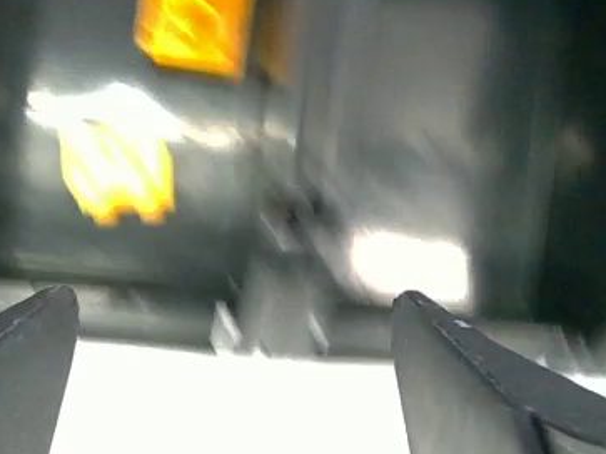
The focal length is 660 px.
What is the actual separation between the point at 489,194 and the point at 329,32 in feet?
0.398

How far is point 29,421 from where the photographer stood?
117 millimetres

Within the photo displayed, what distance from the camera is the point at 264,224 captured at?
0.589 feet

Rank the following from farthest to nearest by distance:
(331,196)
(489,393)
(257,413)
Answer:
(257,413) → (331,196) → (489,393)

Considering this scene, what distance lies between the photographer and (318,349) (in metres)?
0.210

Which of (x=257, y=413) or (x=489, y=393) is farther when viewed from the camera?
(x=257, y=413)

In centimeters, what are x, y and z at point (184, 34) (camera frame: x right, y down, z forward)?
(-4.2, -6.8, 22.7)

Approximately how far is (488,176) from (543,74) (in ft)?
0.154

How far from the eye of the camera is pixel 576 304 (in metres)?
0.241

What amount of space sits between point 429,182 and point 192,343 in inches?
4.57

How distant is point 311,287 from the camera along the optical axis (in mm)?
186

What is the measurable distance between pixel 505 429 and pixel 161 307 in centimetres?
14.0

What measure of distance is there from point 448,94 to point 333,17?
0.102 meters

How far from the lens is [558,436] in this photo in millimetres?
71

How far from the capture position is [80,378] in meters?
0.249

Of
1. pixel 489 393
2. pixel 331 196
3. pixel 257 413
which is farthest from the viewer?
pixel 257 413

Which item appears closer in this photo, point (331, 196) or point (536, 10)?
point (331, 196)

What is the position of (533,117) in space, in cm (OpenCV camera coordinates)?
(9.3, -4.4, 27.1)

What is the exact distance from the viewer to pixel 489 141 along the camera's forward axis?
268mm

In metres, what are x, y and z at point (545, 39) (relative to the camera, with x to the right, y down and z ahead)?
(0.097, -0.076, 0.270)

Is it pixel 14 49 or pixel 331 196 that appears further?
pixel 14 49

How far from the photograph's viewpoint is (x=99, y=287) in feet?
0.685

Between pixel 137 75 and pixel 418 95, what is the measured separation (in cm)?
11.0
